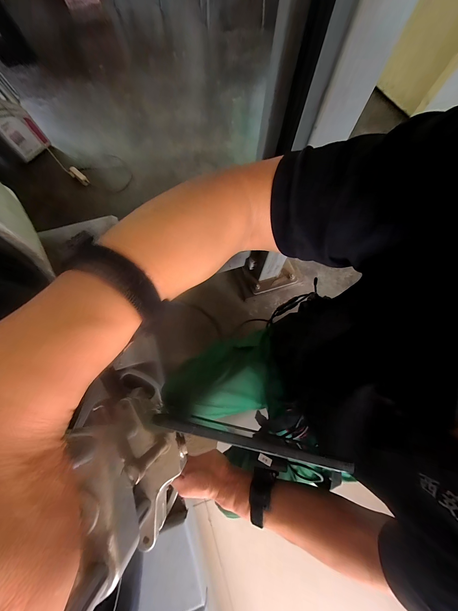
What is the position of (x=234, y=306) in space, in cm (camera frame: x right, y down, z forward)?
(2.5, 0.5, 97.6)

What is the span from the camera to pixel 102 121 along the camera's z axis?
1.173 m

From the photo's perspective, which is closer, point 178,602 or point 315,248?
point 315,248

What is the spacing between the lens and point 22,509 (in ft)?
0.272

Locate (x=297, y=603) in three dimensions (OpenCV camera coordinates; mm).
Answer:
(225, 982, 712)

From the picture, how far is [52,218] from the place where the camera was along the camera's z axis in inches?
45.29

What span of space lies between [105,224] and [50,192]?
73.5cm

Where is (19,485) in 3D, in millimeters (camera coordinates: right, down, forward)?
(-85, 73, 86)

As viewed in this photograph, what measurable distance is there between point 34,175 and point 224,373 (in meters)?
1.499

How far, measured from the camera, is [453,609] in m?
0.205

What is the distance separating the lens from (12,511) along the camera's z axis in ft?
0.265

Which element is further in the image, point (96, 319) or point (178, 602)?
point (178, 602)

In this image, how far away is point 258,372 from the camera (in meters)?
0.531

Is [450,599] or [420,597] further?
[420,597]

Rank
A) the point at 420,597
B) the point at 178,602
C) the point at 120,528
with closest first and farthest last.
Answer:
1. the point at 120,528
2. the point at 420,597
3. the point at 178,602

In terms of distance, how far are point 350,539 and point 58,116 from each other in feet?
6.854

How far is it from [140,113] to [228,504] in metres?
1.824

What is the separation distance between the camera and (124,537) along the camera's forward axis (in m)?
0.191

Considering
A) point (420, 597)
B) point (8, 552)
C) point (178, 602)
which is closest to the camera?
point (8, 552)

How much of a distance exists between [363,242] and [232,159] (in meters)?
1.297

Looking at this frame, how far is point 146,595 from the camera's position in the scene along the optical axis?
0.465m

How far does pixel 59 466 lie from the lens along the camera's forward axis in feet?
0.333

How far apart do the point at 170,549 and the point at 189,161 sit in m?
1.628
